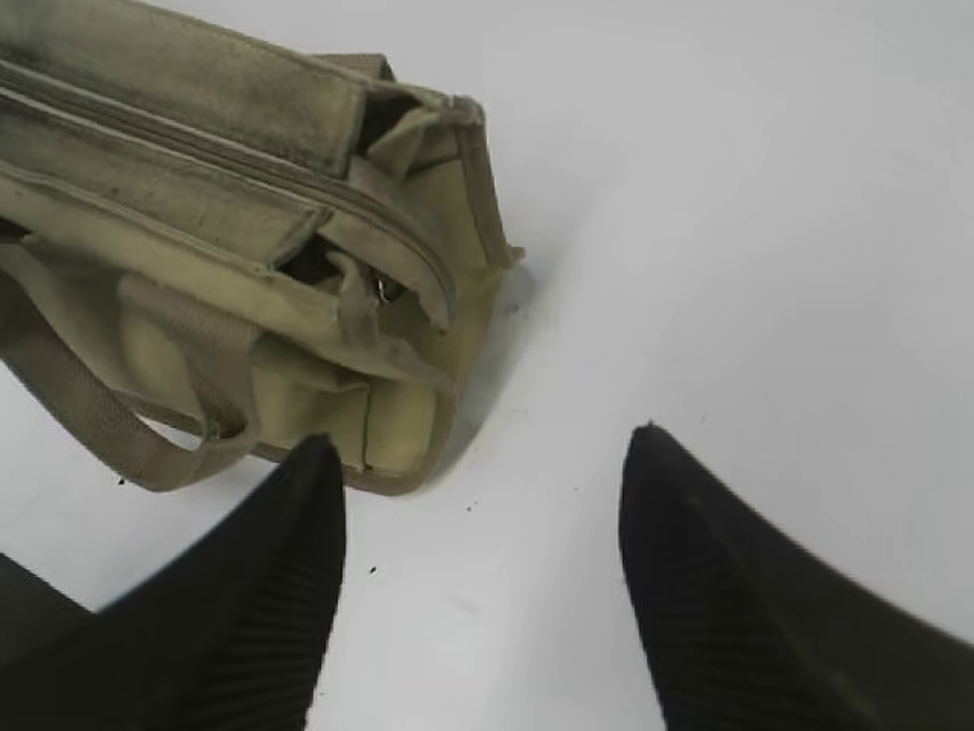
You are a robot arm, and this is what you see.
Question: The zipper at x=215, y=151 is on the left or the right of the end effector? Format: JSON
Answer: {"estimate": "left"}

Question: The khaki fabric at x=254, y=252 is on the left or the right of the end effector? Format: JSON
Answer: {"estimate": "left"}

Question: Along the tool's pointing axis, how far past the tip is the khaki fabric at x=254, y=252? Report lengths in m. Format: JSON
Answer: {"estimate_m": 0.132}

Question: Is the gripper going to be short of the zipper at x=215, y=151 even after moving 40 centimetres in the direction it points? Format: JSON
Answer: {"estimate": false}

